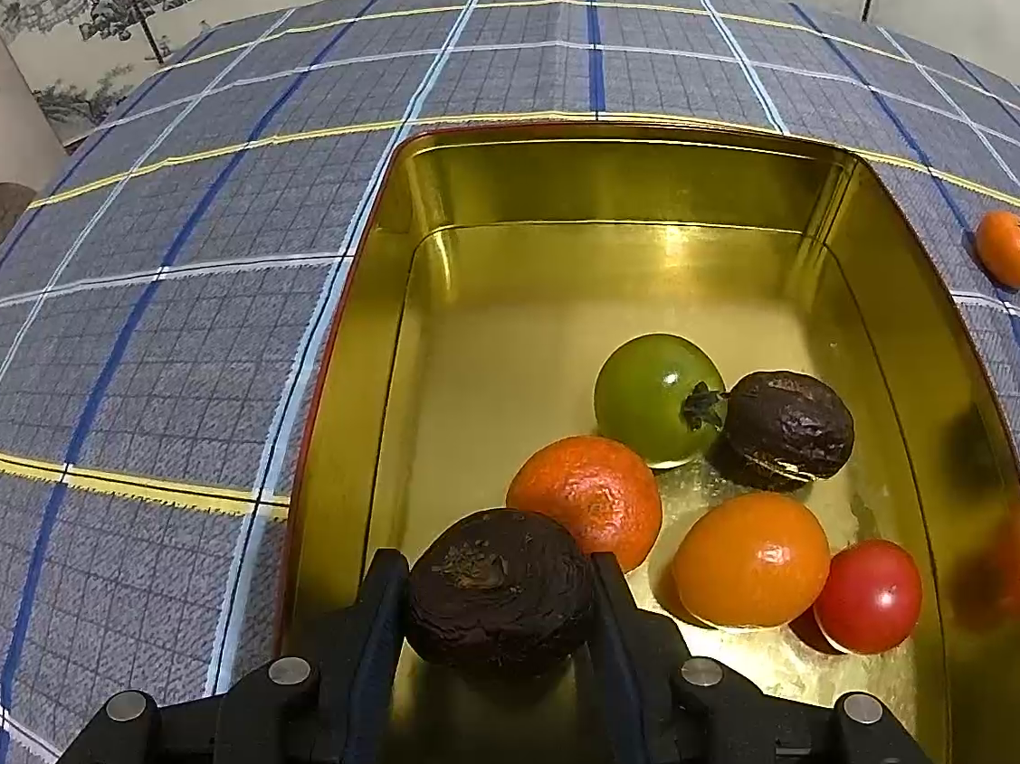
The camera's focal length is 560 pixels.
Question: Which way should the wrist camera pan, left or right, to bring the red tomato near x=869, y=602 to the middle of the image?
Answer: right

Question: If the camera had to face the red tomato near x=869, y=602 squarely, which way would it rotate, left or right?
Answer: right

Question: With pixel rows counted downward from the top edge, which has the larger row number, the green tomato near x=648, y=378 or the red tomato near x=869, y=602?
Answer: the red tomato

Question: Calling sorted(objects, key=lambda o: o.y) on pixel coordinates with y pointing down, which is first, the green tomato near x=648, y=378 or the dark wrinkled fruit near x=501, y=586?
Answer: the green tomato

